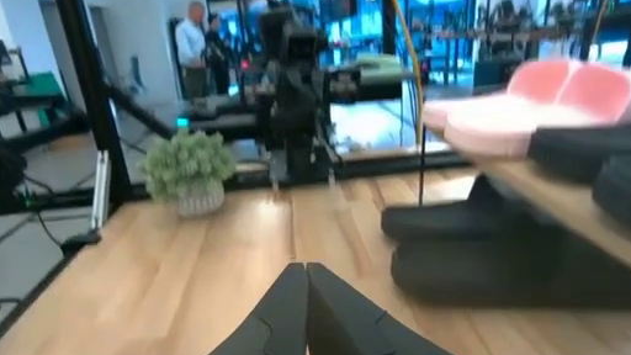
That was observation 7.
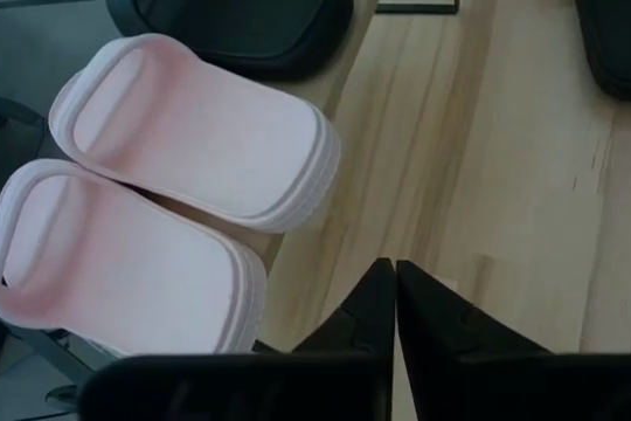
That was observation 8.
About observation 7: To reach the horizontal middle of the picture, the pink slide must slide left.
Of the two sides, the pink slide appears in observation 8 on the left.
